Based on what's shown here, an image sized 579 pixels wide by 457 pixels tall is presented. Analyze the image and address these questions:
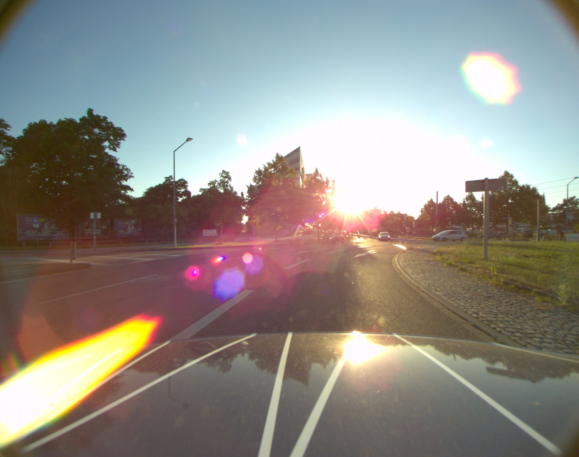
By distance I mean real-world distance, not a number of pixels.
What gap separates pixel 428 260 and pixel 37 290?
48.6 feet

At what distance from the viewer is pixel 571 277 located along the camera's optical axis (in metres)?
5.61

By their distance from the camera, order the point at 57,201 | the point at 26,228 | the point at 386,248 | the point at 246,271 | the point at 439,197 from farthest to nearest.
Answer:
the point at 439,197, the point at 57,201, the point at 26,228, the point at 386,248, the point at 246,271

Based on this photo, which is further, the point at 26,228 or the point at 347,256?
the point at 26,228

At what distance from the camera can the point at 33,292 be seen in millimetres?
6011

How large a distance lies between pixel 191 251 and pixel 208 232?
29.7m

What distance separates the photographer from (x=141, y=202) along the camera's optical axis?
3812 centimetres

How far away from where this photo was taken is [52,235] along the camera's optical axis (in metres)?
22.0

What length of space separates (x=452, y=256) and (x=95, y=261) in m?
19.7

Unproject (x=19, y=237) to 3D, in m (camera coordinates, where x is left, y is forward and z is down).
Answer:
(26.24, 19.70, 0.65)

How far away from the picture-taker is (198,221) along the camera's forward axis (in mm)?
55564

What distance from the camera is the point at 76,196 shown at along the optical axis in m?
20.2

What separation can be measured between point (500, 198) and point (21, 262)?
7239cm

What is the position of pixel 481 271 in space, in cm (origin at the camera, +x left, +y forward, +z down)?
(-605, 646, 130)

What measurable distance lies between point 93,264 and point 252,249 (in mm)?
10745

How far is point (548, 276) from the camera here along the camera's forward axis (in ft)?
18.5

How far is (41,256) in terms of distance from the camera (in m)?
14.8

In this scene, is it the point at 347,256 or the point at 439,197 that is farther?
the point at 439,197

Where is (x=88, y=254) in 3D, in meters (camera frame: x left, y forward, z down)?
(15.91, 15.98, 1.91)

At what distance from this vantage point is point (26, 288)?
20.9ft

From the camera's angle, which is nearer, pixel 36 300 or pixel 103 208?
pixel 36 300

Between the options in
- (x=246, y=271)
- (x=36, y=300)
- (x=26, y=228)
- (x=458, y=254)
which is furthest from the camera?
(x=26, y=228)

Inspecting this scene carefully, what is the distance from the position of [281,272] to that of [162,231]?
2996cm
